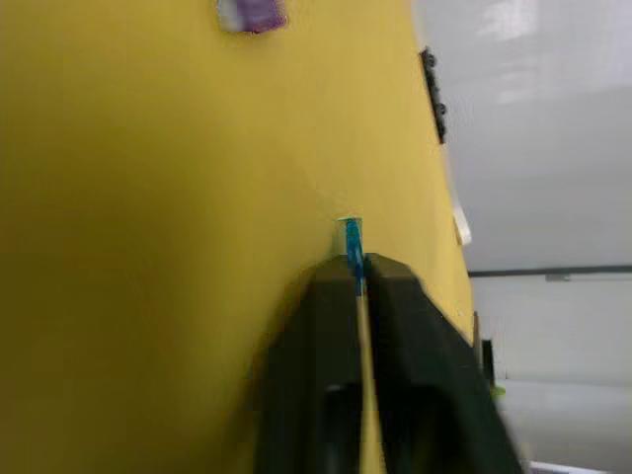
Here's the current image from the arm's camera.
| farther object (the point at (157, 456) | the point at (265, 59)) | The point at (265, 59) |
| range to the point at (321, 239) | 10.4 cm |
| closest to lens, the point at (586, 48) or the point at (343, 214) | The point at (343, 214) |
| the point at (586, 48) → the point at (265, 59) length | 96.4 cm |
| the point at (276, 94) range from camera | 8.9 cm |
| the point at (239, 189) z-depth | 7.4 cm |
